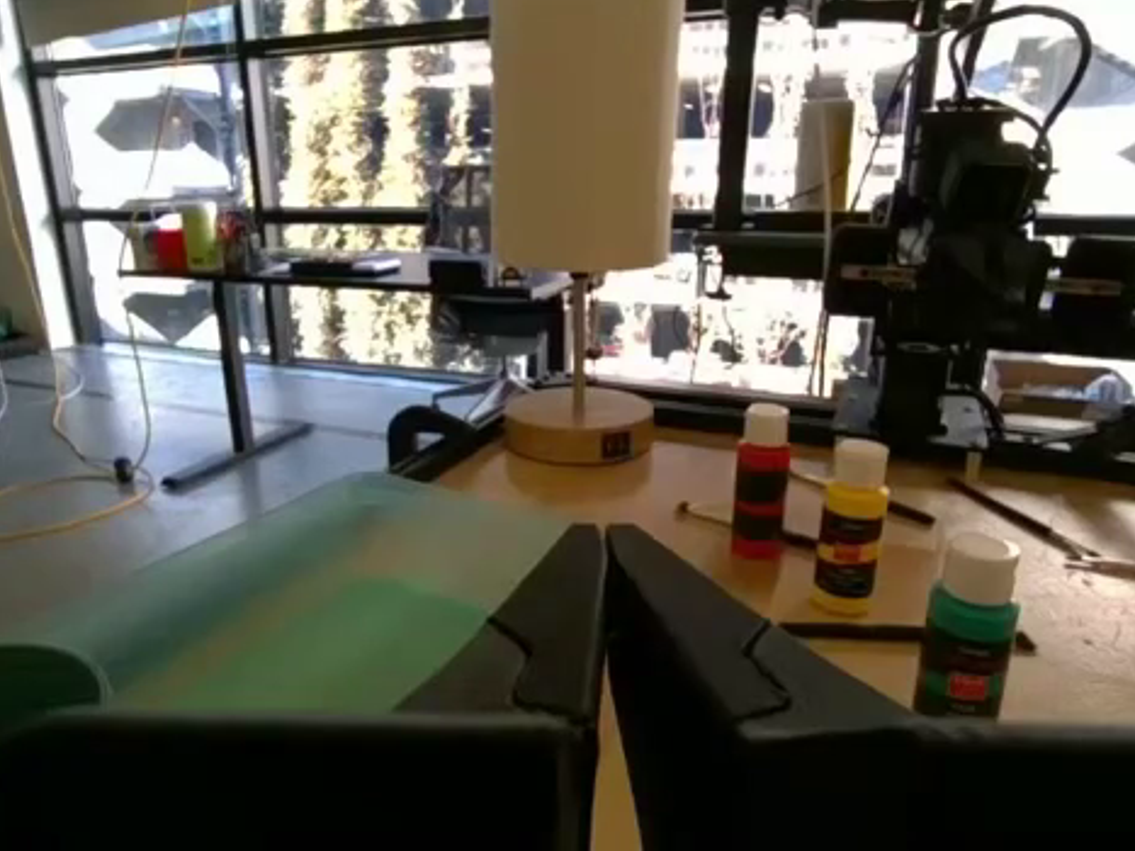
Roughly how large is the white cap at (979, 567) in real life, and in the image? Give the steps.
True size ≈ 2.8 cm
Edge pixels: (974, 604), (985, 537)
Apparent size = √((985 − 974)² + (604 − 537)²) = 68 px
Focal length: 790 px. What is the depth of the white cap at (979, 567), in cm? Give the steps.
Depth = focal length × true size ÷ apparent size = 790 × 2.8 ÷ 68 = 32.5 cm
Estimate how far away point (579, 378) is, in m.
0.733
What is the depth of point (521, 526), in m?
0.440
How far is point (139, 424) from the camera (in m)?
3.455
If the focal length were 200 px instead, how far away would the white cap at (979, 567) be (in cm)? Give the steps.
Depth = focal length × true size ÷ apparent size = 200 × 2.8 ÷ 68 = 8.2 cm
